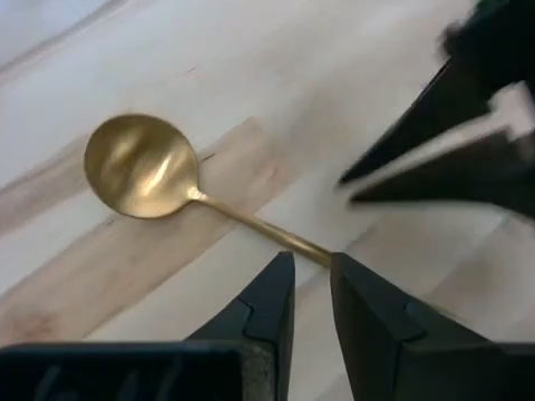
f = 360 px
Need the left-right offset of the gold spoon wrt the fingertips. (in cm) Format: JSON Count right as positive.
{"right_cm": -8.2}
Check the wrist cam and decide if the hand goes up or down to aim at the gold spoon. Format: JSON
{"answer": "up"}
